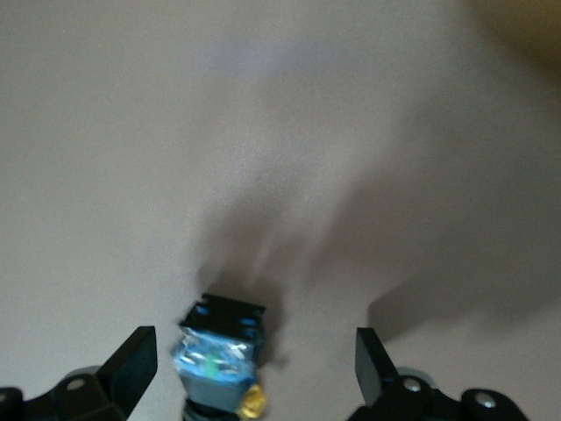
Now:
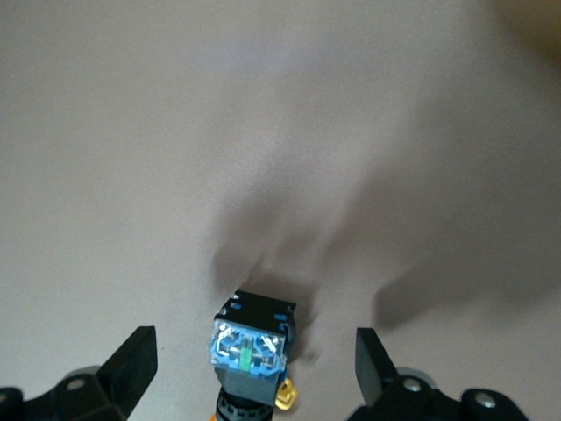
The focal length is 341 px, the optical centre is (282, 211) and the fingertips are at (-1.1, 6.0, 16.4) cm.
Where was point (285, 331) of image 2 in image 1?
[252, 337]
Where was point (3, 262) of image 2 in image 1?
out of view
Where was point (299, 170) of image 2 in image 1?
[287, 174]
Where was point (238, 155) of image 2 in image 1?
[225, 158]
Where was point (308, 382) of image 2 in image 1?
[280, 389]
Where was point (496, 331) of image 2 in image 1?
[490, 341]
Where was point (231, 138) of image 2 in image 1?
[218, 140]
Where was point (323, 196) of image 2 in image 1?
[311, 201]
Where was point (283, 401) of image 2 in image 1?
[251, 408]
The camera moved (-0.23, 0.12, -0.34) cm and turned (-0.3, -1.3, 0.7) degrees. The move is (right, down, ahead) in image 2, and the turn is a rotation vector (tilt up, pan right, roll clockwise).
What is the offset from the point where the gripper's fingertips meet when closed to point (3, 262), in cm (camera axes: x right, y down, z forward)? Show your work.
Match in image 1: out of view, so can't triangulate
Depth by eye ≈ 20.9 cm
Right of the camera ≈ -17.3 cm
Down from the camera ≈ 3.2 cm
Offset = (right, down, depth) - fingertips = (-17.3, 3.2, 20.9) - (-1.1, 6.0, 16.4) = (-16.2, -2.8, 4.5) cm
Between the fingers? no
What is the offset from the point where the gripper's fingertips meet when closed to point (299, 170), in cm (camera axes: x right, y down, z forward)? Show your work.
Match in image 1: (287, 174)
Lens distortion: small
Without the rotation = (287, 174) rotated by (0.3, 1.3, -0.7) degrees = (294, 172)
Shift in x = 294 - 299 = -5 px, too small to triangulate
Depth by eye ≈ 15.1 cm
Right of the camera = (x - centre x) * depth / focal length = (299 - 282) * 15.1 / 341 = 0.8 cm
Down from the camera = (y - centre y) * depth / focal length = (170 - 211) * 15.1 / 341 = -1.8 cm
Offset = (right, down, depth) - fingertips = (0.8, -1.8, 15.1) - (-1.1, 6.0, 16.4) = (1.9, -7.8, -1.3) cm
Between the fingers? no
